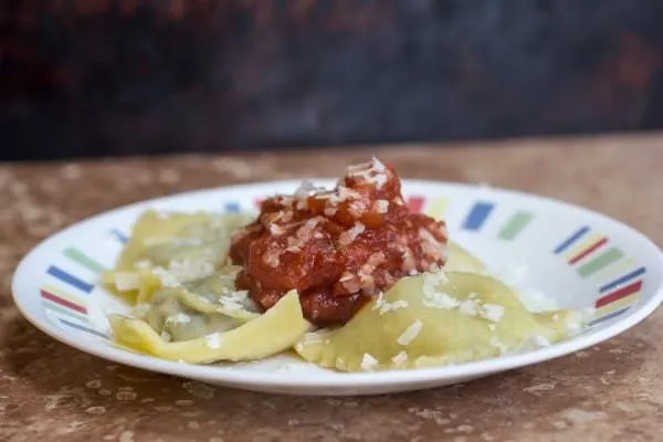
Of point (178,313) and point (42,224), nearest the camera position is point (178,313).
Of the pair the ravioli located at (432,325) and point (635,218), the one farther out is point (635,218).
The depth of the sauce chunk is fifty-seven centimetres.
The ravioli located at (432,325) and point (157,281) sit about eleven centimetres from each other.
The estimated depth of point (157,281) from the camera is sixty centimetres.
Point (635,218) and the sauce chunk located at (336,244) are twenty-three centimetres apart.
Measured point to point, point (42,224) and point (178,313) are twenty-one centimetres apart.
